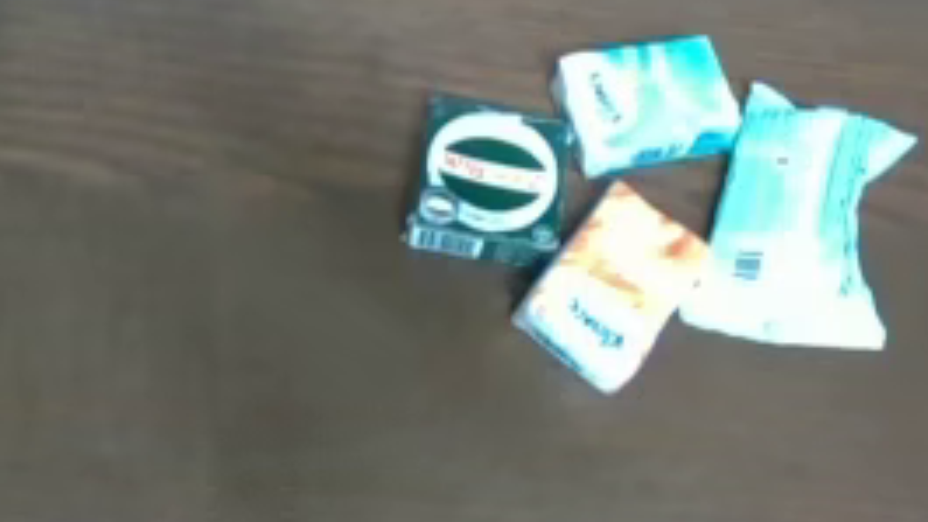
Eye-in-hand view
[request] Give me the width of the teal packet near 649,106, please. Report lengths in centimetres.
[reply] 7.3 centimetres
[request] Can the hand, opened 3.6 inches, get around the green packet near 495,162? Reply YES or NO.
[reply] YES
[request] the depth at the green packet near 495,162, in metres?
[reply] 0.482 metres
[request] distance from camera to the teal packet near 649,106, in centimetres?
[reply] 49.5 centimetres
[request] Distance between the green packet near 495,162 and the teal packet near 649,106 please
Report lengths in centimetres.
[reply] 7.4 centimetres
